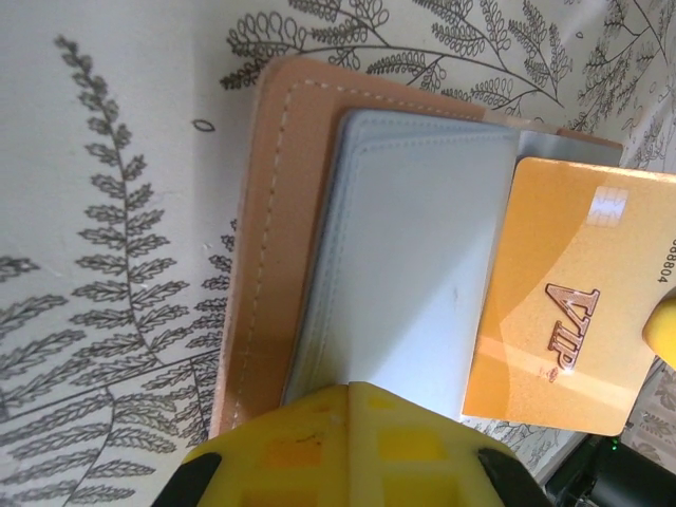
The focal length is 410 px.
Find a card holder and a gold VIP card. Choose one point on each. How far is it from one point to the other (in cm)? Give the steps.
Card holder: at (278, 211), depth ~ 6.4 cm
Gold VIP card: at (560, 318), depth ~ 11.8 cm
Offset across the image ~ 7.7 cm
Depth offset = 11.8 - 6.4 = 5.4 cm
Total distance = sqrt(offset across the image**2 + depth offset**2) = sqrt(7.7**2 + 5.4**2) = 9.4 cm
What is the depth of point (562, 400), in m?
0.124
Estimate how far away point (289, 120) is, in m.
0.060
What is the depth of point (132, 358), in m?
0.065
